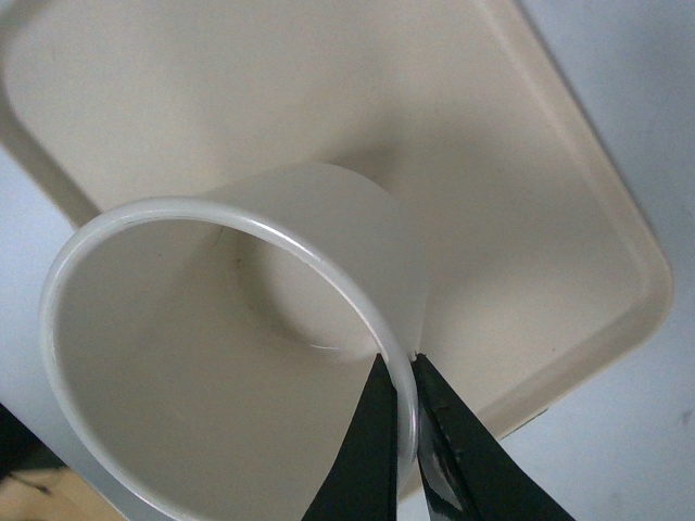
Point (51,355) sits 95 mm from the camera.
The actual distance between point (33,293) and point (552,174) is close to 285 mm.
In this photo, of point (552,174) and point (434,479), the more distant one is point (552,174).
The estimated depth of point (103,201) from the camera is 222 mm.
Judging by eye, point (458,315) is 232 mm from the camera.
